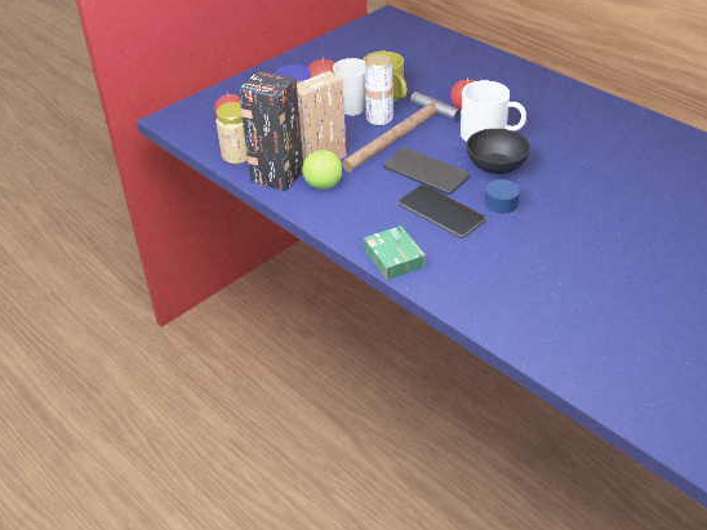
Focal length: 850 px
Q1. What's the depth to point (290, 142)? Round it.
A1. It's about 1.5 meters away.

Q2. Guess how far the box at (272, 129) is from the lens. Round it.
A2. Somewhere near 1.4 meters.

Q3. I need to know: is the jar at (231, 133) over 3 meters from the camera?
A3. No.

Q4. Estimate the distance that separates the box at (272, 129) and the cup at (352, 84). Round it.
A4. It comes to 0.3 meters.

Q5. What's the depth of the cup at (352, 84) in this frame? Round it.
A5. Somewhere near 1.7 meters.

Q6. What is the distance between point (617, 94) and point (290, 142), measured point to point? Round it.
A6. It comes to 0.7 meters.

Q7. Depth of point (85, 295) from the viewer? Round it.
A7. It's about 2.3 meters away.

